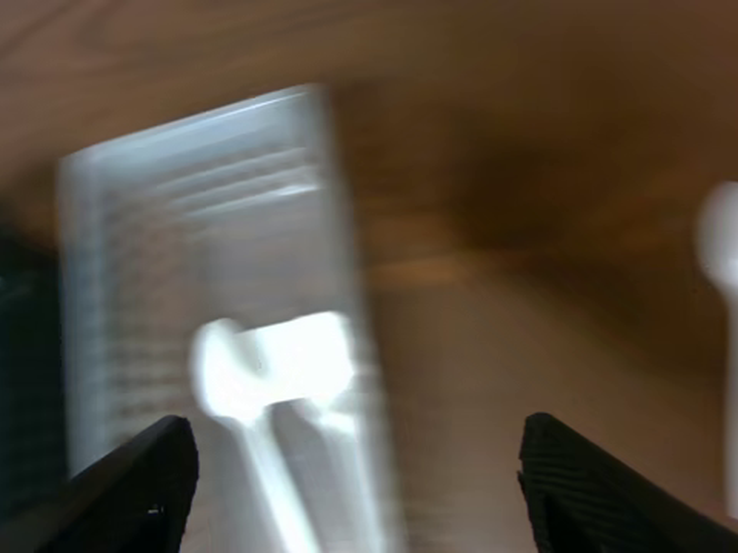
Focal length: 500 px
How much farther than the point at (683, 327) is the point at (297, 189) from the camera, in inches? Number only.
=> 2.0
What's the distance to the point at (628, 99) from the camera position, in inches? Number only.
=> 11.4
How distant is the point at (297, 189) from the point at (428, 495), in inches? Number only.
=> 7.6
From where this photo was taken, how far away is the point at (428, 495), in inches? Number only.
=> 10.5
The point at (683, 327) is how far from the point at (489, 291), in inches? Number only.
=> 3.9
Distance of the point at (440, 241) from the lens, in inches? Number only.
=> 11.5
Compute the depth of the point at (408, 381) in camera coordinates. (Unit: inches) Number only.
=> 11.0
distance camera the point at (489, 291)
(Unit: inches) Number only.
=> 11.1
